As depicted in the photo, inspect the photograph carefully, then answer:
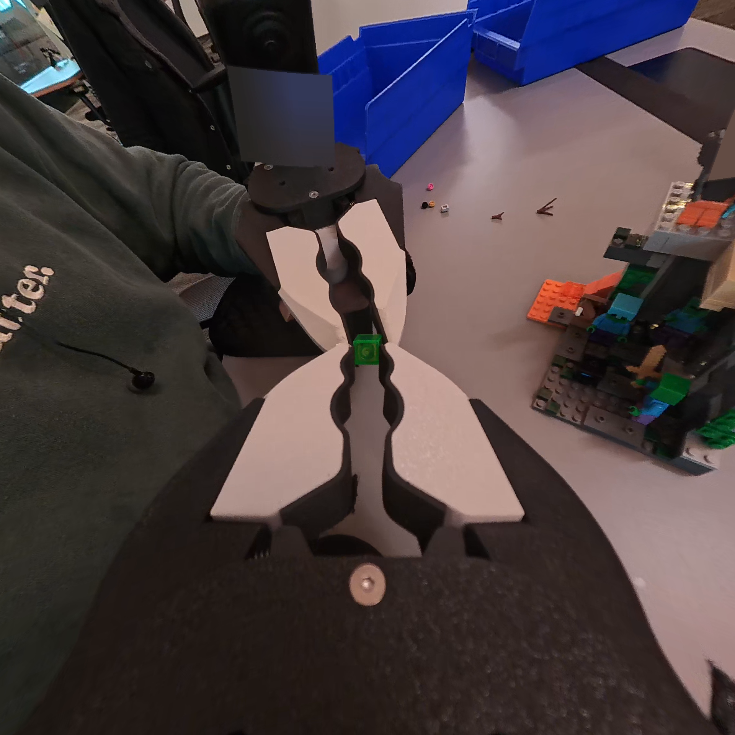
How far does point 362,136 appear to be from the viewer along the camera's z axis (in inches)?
21.64

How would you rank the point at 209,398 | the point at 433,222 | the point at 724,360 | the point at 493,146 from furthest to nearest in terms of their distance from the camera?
the point at 493,146, the point at 433,222, the point at 209,398, the point at 724,360

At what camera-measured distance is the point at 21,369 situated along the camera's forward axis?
6.09 inches

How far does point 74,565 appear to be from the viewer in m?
0.144

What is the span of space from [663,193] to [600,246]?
0.327 ft

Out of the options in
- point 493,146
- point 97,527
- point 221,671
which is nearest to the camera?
point 221,671

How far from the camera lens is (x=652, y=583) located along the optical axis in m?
0.168

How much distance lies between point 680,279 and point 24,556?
1.256ft

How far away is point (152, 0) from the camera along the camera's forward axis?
3.267ft

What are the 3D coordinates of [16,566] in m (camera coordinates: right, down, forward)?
(-0.145, 0.082, 0.128)

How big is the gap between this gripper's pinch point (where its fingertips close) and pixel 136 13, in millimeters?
1524

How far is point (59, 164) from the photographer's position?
25.4cm

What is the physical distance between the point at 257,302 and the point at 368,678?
0.340 m

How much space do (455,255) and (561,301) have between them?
11.8 centimetres

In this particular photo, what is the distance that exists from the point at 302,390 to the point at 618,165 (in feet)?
1.519

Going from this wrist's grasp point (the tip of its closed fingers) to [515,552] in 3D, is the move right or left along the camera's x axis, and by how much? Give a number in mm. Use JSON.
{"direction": "right", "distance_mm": 27}

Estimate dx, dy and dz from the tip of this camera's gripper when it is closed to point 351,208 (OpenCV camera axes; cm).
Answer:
(-0.9, -8.2, 3.2)

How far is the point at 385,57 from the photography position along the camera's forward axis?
53.8cm

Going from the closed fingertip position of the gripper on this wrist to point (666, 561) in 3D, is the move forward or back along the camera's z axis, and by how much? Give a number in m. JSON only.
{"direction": "forward", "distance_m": 0.028}

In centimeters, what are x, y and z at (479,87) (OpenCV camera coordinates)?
(19.5, -48.9, 53.8)

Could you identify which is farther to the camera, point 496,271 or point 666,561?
point 496,271

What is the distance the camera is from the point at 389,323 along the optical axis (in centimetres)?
14.8

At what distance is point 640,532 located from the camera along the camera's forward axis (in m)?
0.181

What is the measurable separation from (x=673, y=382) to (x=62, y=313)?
0.355 metres

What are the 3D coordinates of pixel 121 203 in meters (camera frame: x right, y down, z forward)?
(-0.234, -0.156, 0.294)

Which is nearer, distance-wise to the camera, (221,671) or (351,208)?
(221,671)

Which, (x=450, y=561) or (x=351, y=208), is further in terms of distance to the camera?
(x=351, y=208)
